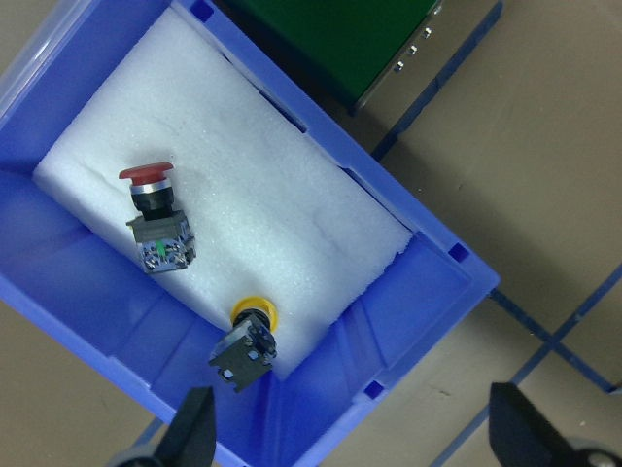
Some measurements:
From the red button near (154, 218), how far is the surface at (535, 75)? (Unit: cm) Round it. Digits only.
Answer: 33
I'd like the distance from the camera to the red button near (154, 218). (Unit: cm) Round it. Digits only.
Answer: 33
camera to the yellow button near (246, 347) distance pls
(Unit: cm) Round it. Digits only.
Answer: 30
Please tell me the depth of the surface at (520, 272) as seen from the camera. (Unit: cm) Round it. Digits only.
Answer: 41
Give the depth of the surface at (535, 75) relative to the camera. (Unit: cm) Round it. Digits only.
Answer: 38
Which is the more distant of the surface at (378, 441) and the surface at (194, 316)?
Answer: surface at (378, 441)
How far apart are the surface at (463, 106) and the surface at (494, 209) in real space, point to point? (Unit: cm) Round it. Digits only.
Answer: 9
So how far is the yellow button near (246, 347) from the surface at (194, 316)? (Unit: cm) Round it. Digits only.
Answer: 9
